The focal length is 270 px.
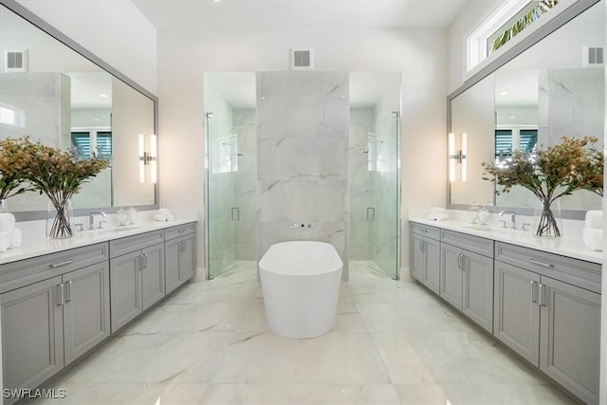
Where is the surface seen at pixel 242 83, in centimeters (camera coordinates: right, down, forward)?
(-91, -177, 409)

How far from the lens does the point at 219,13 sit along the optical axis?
3.48 metres

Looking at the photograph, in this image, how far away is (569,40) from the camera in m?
2.08

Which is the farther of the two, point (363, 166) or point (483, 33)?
point (363, 166)

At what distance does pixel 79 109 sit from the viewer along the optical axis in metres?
2.49

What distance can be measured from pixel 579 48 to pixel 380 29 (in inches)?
94.1

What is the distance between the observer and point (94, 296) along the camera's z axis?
6.59 feet

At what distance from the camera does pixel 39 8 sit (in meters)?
2.17

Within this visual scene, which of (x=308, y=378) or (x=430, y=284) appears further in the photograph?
(x=430, y=284)

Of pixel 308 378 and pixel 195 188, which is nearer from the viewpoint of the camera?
pixel 308 378

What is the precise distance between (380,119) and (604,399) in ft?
13.2

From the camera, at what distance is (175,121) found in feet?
12.6

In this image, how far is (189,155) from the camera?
3.87 m

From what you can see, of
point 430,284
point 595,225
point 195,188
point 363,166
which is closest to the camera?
point 595,225

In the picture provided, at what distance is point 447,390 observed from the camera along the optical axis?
1.70 m

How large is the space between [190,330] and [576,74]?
371cm

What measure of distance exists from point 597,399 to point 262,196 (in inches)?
130

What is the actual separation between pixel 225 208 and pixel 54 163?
2.58 meters

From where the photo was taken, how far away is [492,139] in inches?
116

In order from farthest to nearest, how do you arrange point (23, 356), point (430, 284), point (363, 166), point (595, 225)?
1. point (363, 166)
2. point (430, 284)
3. point (595, 225)
4. point (23, 356)

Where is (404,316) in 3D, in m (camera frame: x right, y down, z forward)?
(1.01, 1.14, 2.75)

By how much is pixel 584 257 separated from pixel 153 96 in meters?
4.54

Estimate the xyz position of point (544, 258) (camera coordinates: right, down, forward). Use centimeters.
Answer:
(151, 35, 171)
